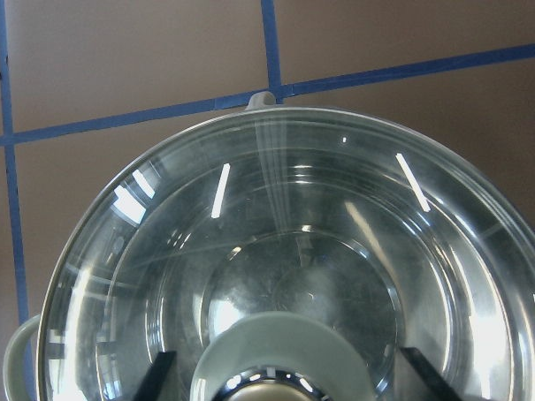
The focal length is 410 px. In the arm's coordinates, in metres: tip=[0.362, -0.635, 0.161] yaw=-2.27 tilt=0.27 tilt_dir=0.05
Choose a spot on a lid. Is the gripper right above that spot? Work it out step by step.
Lid: pixel (294, 215)
Going straight down, the gripper lands at: (285, 362)
Error right in the picture: about -0.004 m
Error up in the picture: about 0.066 m
Picture right, in the arm's axes = (cos(yaw), sin(yaw)) = (cos(-2.27), sin(-2.27)) = (-0.644, -0.765)
Picture up, in the arm's axes = (-sin(yaw), cos(yaw)) = (0.765, -0.644)
Move = error right * picture right + error up * picture up = -0.004 * (-0.644, -0.765) + 0.066 * (0.765, -0.644) = (0.053, -0.039) m
Target = tip + move = (0.362, -0.635) + (0.053, -0.039) = (0.415, -0.674) m
Length of the move = sqrt(0.053^2 + (-0.039)^2) = 0.066 m
Lined up (within 0.02 m)? 0.066 >= 0.02, so no
